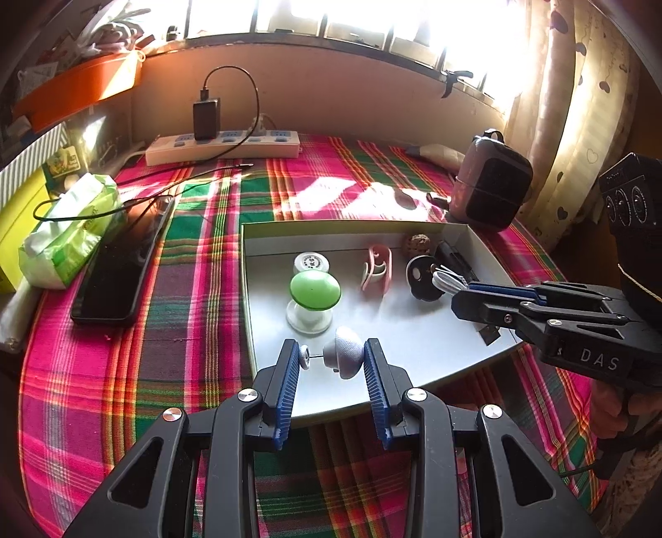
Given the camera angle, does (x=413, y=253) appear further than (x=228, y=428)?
Yes

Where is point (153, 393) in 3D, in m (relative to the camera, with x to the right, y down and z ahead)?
(-0.115, 0.073, 0.124)

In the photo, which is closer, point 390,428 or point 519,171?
point 390,428

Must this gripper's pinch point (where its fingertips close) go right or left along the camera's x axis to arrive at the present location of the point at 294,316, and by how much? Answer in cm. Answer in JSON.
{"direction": "left", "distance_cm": 2.6}

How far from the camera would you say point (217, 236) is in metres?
0.223

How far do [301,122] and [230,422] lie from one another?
21.54 inches

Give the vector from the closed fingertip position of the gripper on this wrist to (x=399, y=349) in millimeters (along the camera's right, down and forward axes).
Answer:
(51, 16, 50)

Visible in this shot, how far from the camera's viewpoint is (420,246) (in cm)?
22.7

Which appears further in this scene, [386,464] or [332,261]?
[332,261]

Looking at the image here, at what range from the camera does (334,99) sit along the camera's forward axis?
0.436 meters

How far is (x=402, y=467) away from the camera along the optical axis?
0.125m

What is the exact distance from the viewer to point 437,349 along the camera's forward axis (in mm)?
186

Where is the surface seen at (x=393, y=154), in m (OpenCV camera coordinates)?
(0.132, -0.267, 0.479)

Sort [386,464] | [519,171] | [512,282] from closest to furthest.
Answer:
[386,464], [512,282], [519,171]

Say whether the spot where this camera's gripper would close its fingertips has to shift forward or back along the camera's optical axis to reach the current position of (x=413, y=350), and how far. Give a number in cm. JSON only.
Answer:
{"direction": "forward", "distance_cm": 5.2}

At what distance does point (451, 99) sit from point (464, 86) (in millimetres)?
62

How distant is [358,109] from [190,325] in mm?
525

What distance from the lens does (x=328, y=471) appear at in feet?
0.392

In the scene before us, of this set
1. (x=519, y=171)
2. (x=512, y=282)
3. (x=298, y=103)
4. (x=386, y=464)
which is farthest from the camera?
(x=298, y=103)

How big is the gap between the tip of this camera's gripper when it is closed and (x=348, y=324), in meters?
0.058

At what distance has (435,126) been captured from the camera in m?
0.503

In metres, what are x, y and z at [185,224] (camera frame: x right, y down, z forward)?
(-0.148, -0.058, 0.225)

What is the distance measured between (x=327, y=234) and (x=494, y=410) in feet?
0.609

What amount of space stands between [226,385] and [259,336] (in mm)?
41

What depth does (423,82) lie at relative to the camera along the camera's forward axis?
1.365 ft

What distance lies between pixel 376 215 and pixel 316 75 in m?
0.359

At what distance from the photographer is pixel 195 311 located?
170 mm
